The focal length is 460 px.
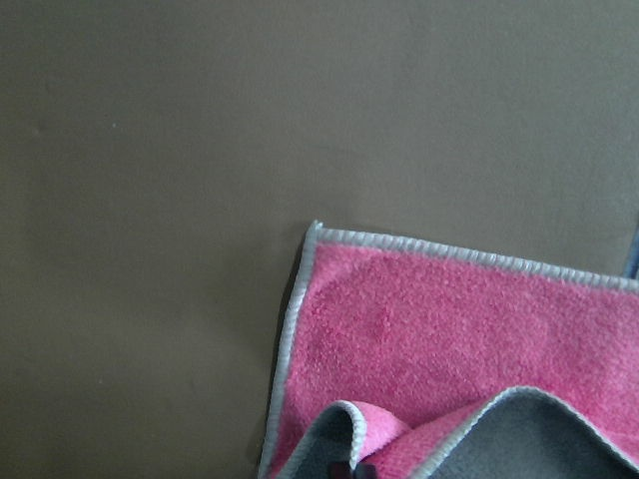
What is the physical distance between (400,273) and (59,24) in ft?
0.573

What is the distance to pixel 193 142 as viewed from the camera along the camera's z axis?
19.5 centimetres

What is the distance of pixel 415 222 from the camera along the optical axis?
0.203 meters

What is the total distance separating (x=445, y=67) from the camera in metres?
0.196

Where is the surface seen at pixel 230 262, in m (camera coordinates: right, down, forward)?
(-0.039, 0.009, 0.202)

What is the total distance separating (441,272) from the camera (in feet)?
0.673

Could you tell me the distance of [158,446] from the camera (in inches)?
8.29

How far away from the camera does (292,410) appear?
0.688ft

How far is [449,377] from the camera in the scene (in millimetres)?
211

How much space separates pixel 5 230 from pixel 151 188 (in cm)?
6.4

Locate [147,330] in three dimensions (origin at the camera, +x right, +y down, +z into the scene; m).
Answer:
(-0.076, 0.039, 0.204)

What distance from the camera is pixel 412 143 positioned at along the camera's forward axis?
0.199 meters

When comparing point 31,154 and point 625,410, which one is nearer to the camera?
point 31,154

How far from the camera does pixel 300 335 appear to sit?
0.206 meters

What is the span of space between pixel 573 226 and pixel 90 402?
22.9 centimetres

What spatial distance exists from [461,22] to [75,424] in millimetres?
243

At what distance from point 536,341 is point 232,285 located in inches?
5.48

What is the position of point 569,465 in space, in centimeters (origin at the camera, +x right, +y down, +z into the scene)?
(11.3, 10.1, 20.9)

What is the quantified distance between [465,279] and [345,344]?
0.198 ft

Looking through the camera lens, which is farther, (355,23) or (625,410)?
(625,410)
